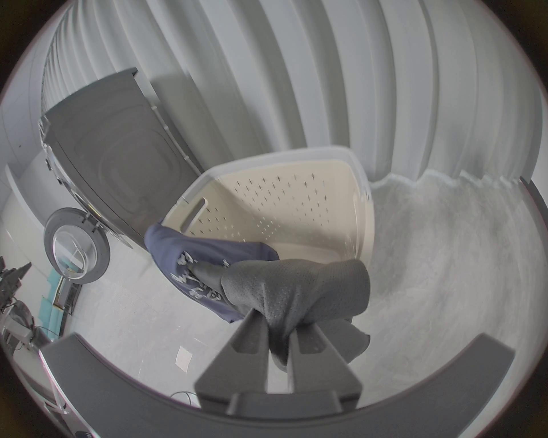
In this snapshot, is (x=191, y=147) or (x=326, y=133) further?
(x=191, y=147)

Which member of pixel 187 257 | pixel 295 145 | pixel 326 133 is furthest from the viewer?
pixel 295 145

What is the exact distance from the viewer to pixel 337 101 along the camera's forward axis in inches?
16.33

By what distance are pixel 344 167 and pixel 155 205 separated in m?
0.58

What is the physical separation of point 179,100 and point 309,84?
55.3 centimetres

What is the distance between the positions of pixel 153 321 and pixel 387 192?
4.121 feet

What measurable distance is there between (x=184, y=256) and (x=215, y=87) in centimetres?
62.1

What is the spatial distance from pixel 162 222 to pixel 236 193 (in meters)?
0.21

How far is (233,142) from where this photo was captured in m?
0.59

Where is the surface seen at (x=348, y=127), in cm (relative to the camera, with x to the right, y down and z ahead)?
(30.0, -36.9, 50.6)

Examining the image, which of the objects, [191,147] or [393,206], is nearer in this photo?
[393,206]

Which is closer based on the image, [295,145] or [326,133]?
[326,133]

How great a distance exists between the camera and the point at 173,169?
0.50 meters

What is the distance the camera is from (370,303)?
1.104 ft

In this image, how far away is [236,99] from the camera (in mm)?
501

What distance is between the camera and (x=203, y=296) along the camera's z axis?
235 mm

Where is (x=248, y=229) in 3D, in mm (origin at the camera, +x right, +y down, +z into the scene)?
(-91, 39, 512)

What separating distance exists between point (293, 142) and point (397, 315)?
0.69m

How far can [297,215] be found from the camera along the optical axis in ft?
1.31

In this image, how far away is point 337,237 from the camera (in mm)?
399

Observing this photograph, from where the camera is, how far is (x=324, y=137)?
0.51 m

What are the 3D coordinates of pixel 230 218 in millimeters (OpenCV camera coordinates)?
(-137, 1, 452)

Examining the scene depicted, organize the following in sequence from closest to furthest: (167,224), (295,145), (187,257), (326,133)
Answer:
(187,257) → (167,224) → (326,133) → (295,145)
